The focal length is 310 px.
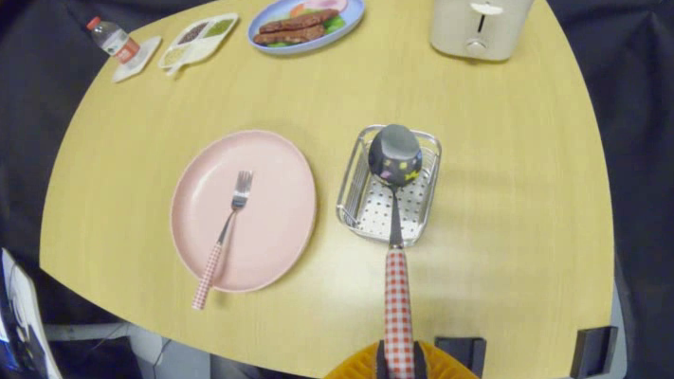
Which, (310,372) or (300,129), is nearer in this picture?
(310,372)

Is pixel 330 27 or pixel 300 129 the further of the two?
pixel 330 27

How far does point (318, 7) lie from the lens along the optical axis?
48.0 cm

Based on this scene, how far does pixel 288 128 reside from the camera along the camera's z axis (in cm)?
40.5

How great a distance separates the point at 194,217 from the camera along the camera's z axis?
38.2cm

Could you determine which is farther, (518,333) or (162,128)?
(162,128)

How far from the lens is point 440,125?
14.18 inches

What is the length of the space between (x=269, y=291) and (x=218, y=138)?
256 mm

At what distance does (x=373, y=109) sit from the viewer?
0.388 meters

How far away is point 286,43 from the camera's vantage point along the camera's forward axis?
1.449ft

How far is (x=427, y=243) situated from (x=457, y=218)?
1.85 inches

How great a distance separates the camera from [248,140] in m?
0.390

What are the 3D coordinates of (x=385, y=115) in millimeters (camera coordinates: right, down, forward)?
(58, -111, 382)

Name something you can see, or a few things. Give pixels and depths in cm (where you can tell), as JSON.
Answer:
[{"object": "fork", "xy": [224, 236], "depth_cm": 35.9}, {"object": "divided dish", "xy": [198, 41], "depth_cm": 51.5}, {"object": "spoon", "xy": [396, 247]}, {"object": "white toaster", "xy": [482, 1], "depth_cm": 26.7}, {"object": "pink plate", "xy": [272, 222], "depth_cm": 35.8}, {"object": "small bottle", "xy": [111, 41]}]

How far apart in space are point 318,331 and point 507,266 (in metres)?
0.232

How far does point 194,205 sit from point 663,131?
3.521 ft

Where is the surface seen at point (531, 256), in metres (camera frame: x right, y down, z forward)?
(0.216, 0.086, 0.287)

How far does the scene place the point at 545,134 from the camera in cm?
32.7
